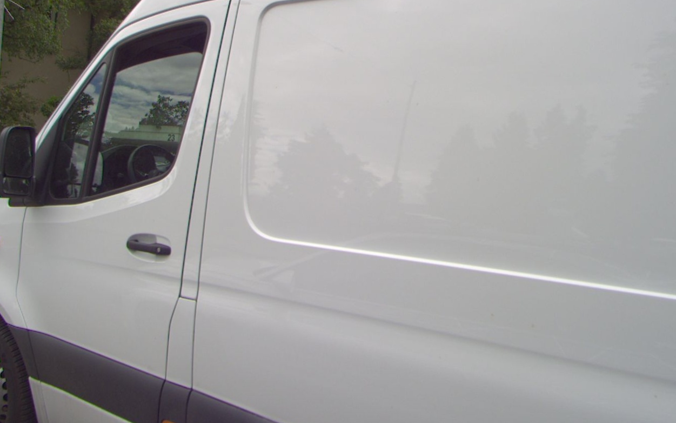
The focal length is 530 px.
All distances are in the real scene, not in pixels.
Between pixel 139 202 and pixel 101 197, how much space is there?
251 millimetres

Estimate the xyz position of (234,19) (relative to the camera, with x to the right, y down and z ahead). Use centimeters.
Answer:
(-37, -66, 189)

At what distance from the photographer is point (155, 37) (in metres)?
2.13

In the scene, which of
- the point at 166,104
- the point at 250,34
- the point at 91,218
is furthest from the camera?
the point at 91,218

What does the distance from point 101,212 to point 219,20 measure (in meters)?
0.89

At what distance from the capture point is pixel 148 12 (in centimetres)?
217

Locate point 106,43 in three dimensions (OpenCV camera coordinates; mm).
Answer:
(-1002, -696, 2260)

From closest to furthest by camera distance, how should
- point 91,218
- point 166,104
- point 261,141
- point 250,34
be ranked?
point 261,141
point 250,34
point 166,104
point 91,218

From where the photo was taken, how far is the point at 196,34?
85.7 inches

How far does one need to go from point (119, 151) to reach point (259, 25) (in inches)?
34.1

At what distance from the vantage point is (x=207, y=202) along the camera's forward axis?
73.1 inches

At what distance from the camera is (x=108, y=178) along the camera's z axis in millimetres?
2132

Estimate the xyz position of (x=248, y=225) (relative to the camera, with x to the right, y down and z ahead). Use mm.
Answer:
(-282, 41, 1648)

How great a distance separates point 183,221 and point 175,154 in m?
0.28

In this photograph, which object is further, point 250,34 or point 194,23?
point 194,23

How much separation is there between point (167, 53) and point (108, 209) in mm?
773

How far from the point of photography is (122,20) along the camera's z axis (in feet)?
7.20

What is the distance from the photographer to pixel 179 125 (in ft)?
6.41

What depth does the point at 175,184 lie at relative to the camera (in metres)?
1.96

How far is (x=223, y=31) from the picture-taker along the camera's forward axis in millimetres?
1943

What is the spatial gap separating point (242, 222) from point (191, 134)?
38cm
